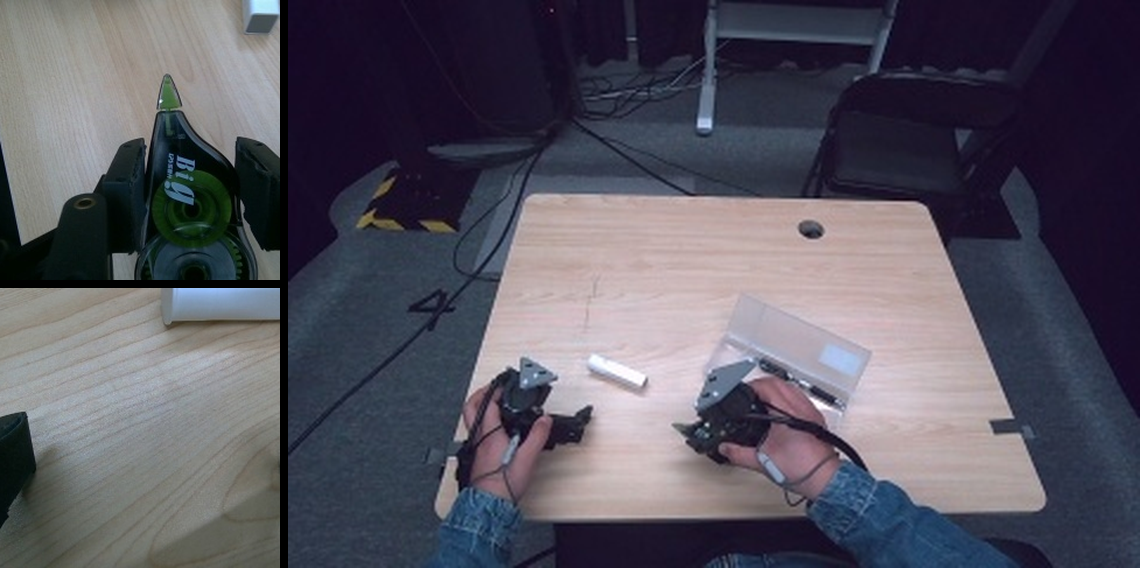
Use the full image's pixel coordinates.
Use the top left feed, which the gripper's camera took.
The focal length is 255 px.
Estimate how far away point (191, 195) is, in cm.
7.7
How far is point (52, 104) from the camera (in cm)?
16.2
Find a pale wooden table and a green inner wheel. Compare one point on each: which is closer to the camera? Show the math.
Pale wooden table: at (69, 75), depth ≈ 16.9 cm
Green inner wheel: at (188, 193), depth ≈ 7.8 cm
Compare the depths: 7.8 < 16.9
Answer: green inner wheel
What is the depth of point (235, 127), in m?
0.157
